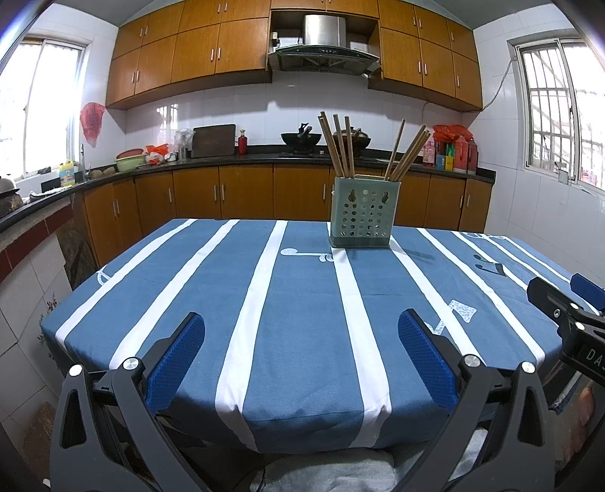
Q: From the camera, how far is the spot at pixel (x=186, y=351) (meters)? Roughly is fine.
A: 0.09 meters
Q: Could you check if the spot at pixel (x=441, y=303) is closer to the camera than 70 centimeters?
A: yep
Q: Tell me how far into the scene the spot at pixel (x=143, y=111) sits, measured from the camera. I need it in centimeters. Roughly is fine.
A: 170 centimeters
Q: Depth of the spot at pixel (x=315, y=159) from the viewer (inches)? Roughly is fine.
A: 58 inches
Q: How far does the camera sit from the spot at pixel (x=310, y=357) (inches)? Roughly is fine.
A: 8 inches
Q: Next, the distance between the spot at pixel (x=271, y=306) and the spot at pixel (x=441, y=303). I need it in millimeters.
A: 246 millimeters
